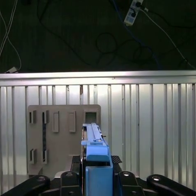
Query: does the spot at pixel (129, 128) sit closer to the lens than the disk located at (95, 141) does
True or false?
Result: False.
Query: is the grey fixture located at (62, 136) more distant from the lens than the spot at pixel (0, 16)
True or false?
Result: False.
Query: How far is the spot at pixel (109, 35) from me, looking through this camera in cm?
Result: About 130.9 centimeters.
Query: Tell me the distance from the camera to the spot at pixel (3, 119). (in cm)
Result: About 45.4 centimeters.
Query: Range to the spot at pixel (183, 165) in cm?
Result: About 48.4 centimeters.
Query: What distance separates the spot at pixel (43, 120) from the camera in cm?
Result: About 43.0 centimeters.
